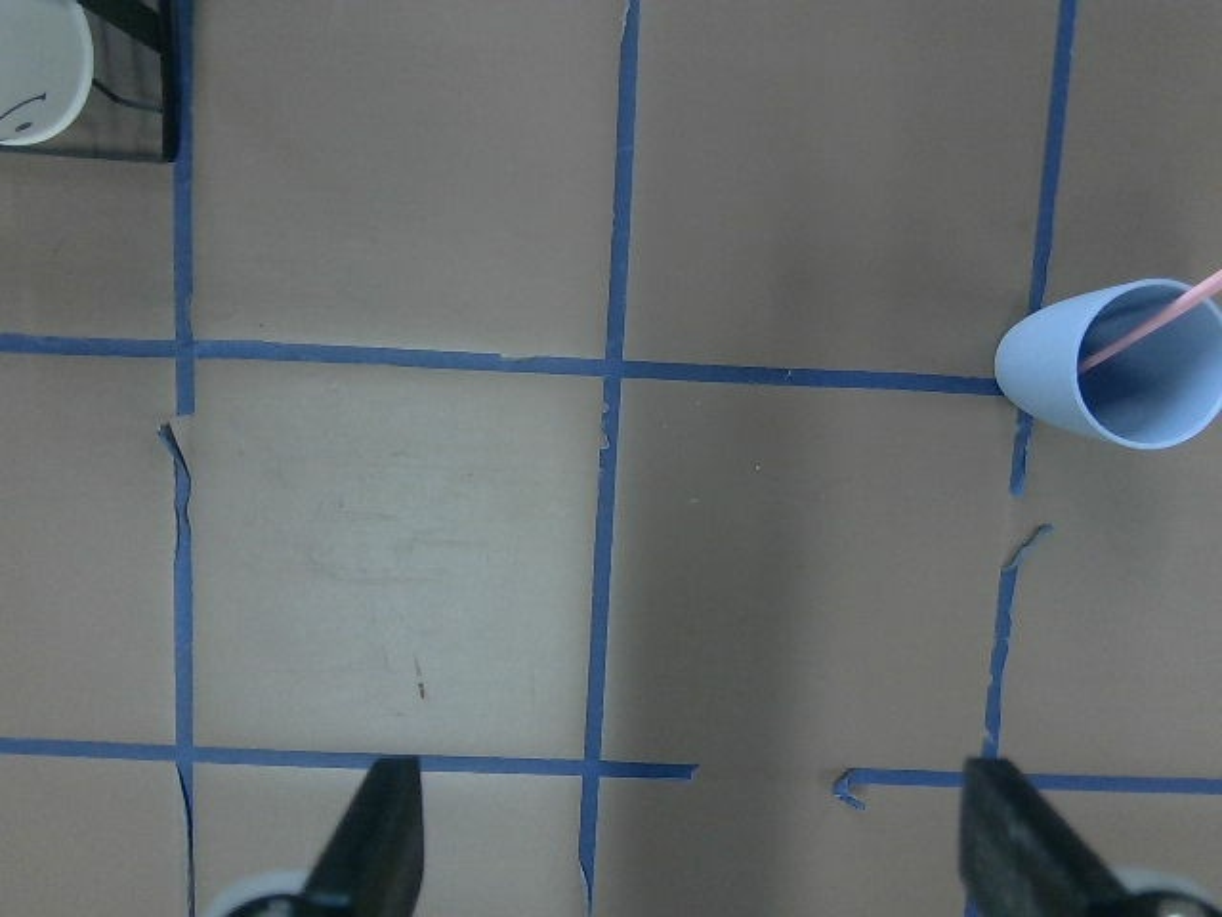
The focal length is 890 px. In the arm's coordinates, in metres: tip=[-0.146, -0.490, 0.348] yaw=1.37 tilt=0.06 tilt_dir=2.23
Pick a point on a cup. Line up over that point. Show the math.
Cup: at (1148, 400)
Going straight down, the gripper lands at: (618, 519)
Gap right in the image ≈ 0.275 m
Gap up in the image ≈ 0.064 m
Image right, in the arm's axes = (cos(yaw), sin(yaw)) = (cos(1.37), sin(1.37)) = (0.199, 0.980)
Image up, in the arm's axes = (-sin(yaw), cos(yaw)) = (-0.980, 0.199)
Move = gap right × image right + gap up × image up = 0.275 × (0.199, 0.980) + 0.064 × (-0.980, 0.199) = (-0.008, 0.282) m
Goal = tip + move = (-0.146, -0.490) + (-0.008, 0.282) = (-0.154, -0.208) m
Distance to move = √((-0.008)² + 0.282²) = 0.282 m
Lined up before moving (within 0.02 m)? 0.282 ≥ 0.02, so no
